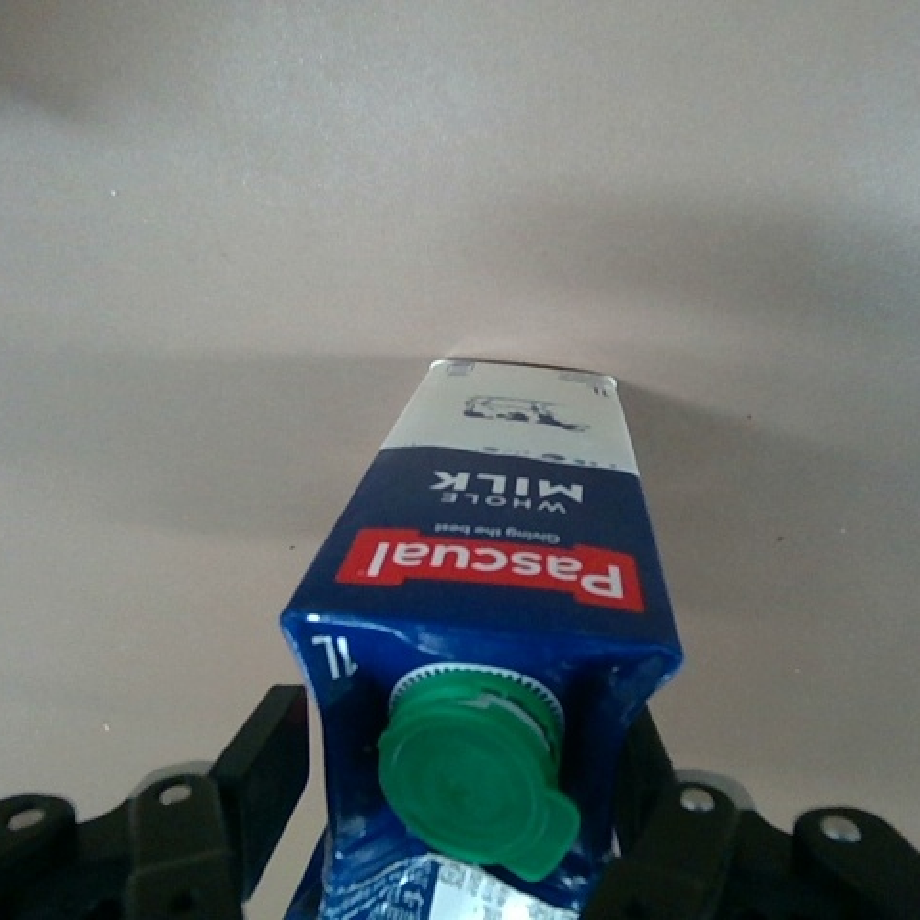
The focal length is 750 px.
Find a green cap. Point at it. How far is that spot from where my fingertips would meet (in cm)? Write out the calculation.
Where the fingertips would meet: pixel (455, 749), depth ~ 16.4 cm
Green cap: pixel (468, 746), depth ~ 11.9 cm
Forward = object depth - fingertip depth = 11.9 - 16.4 = -4.5 cm
Right of the fingertips ~ 0.5 cm
Down from the fingertips ~ -1.8 cm
Straight-line distance = sqrt(forward**2 + right**2 + down**2) = sqrt((-4.5)**2 + 0.5**2 + (-1.8)**2) = 4.9 cm
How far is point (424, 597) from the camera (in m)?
0.13
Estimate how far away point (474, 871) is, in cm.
13.0
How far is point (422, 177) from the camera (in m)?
0.27
